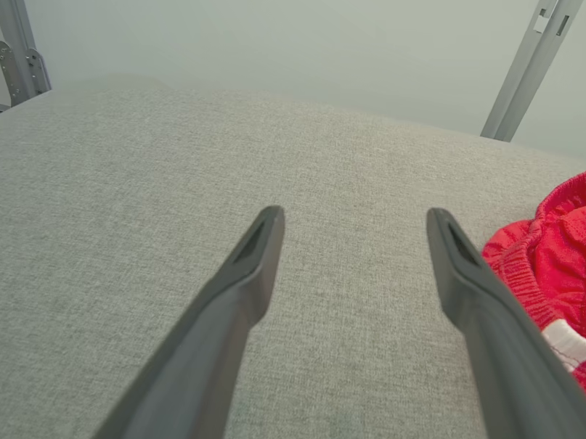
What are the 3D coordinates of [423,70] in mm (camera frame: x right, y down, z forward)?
(252, -290, 643)

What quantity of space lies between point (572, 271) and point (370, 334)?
5.20 inches

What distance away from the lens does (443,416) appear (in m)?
0.164

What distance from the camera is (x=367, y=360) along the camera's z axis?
0.593 ft

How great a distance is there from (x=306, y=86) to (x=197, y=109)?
400 mm

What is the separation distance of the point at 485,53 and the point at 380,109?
0.731ft

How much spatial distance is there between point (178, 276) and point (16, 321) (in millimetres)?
76

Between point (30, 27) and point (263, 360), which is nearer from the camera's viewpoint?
point (263, 360)

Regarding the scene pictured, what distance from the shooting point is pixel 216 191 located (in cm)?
26.6

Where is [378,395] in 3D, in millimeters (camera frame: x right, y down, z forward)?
(41, 85, 170)

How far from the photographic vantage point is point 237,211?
252mm

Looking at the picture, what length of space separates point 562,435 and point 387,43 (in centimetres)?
69.7

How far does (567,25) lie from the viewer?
1.787 ft

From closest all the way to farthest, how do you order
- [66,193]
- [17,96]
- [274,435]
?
[274,435] < [66,193] < [17,96]

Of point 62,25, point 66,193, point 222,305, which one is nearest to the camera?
point 222,305

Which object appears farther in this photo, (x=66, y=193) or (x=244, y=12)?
(x=244, y=12)

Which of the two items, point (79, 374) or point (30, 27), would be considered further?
point (30, 27)

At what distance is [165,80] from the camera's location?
435 millimetres

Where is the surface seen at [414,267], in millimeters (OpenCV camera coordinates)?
(79, 31, 224)

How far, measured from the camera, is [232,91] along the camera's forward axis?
427mm

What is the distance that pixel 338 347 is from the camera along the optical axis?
7.27 inches

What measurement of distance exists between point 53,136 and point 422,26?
588 millimetres

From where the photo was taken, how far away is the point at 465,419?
163mm
